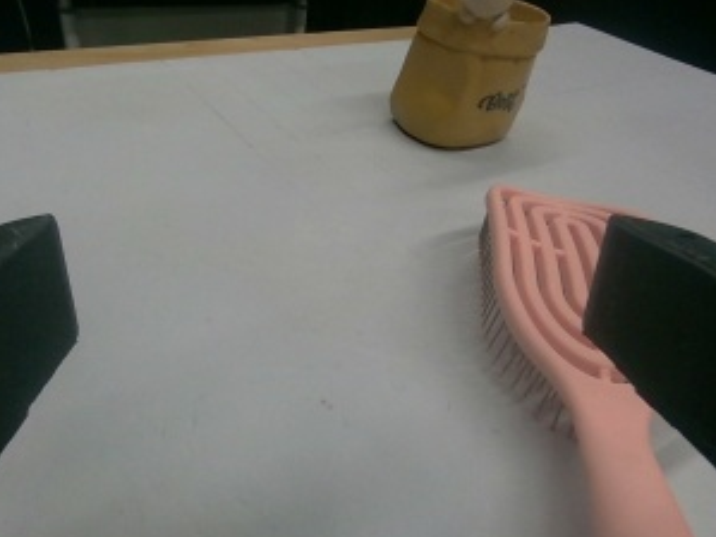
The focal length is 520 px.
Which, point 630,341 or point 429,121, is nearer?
point 630,341

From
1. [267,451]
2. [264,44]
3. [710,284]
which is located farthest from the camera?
[264,44]

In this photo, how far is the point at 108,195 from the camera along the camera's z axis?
238mm

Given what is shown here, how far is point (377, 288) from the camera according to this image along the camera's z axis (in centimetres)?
22.1

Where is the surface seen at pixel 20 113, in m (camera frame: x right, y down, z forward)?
(-0.198, -0.091, 0.285)

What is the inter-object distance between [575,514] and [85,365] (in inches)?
6.25

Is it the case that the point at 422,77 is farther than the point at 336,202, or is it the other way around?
the point at 422,77

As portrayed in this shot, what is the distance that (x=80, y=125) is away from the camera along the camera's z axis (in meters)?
0.286

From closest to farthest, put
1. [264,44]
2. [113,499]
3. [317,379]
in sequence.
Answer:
[113,499] < [317,379] < [264,44]

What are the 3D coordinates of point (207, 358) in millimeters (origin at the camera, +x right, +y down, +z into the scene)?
(-53, 31, 177)

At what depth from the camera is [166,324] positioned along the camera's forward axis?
0.184m

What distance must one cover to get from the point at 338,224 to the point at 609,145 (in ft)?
0.785

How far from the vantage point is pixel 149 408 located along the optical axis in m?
0.157

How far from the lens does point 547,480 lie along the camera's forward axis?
16.6 cm

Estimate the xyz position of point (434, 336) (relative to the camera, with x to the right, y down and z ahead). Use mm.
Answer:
(29, 26, 205)

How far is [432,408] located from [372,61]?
1.193ft

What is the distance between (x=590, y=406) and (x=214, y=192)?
0.187 m

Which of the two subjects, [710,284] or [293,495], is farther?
[293,495]

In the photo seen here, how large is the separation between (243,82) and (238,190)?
0.153m

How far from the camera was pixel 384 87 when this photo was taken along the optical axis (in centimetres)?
41.2

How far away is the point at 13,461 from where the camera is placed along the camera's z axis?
136 millimetres

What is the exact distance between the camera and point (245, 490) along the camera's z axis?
14.4cm

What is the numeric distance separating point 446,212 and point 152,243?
0.149m
